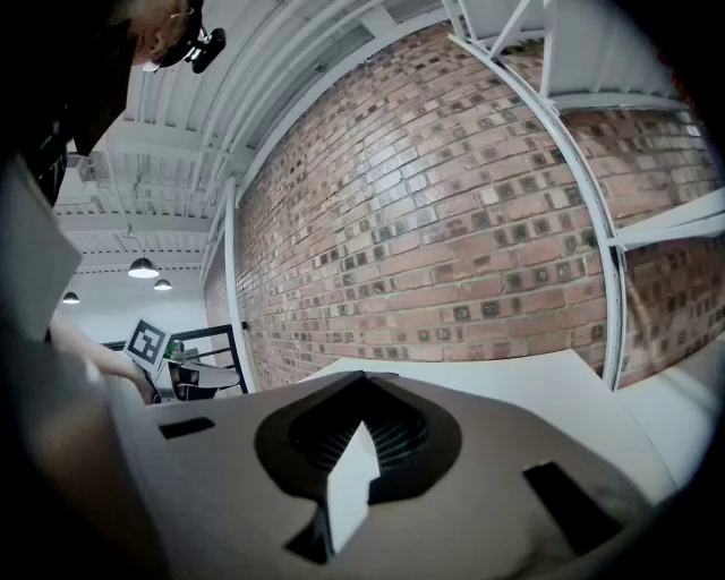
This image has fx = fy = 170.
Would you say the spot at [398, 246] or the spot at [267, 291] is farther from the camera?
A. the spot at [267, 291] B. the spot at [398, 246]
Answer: A. the spot at [267, 291]
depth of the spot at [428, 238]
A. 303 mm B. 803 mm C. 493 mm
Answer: C. 493 mm
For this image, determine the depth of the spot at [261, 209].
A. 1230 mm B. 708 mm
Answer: A. 1230 mm
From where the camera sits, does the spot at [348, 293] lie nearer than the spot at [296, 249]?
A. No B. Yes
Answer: B. Yes
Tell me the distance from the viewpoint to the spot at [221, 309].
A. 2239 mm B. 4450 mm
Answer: A. 2239 mm
